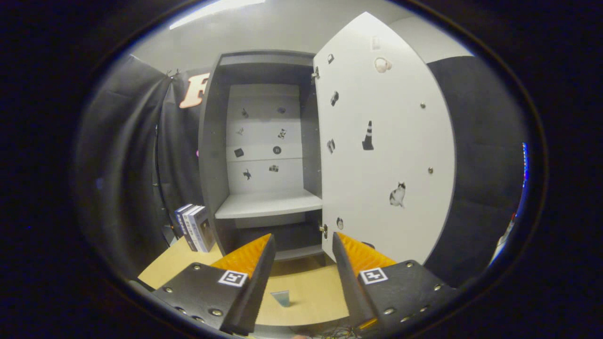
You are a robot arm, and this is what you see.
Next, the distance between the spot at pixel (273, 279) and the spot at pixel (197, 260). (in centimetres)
Estimated: 20.5 centimetres.
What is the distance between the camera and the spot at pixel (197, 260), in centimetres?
It's roughly 25.3 centimetres from the lens.
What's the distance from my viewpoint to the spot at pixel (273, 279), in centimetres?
It's 23.7 centimetres away.
